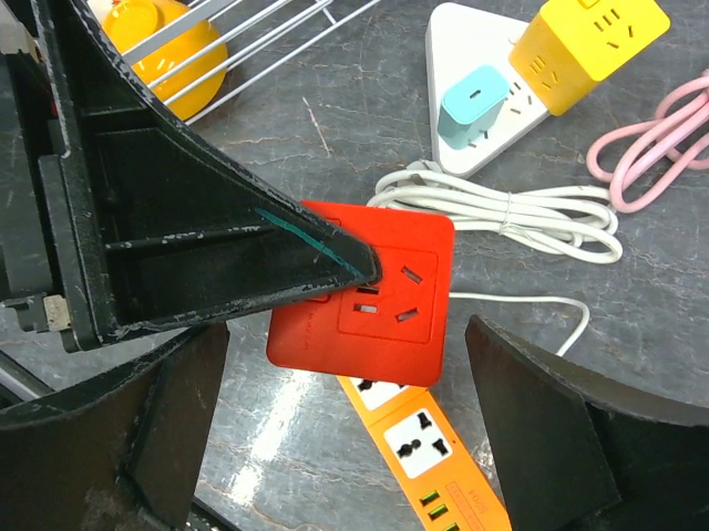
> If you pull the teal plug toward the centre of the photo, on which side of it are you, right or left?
left
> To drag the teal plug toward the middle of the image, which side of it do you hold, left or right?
left
